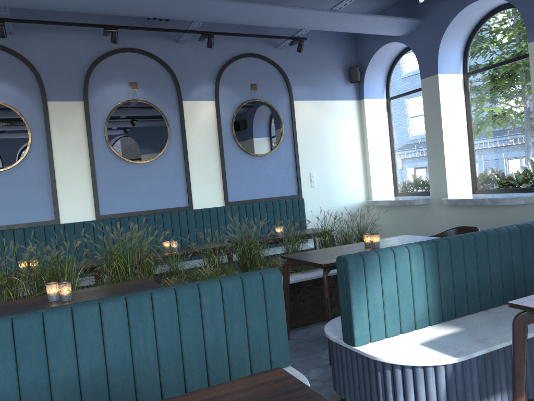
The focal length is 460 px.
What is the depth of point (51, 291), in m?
3.019
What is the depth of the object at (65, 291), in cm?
303.1
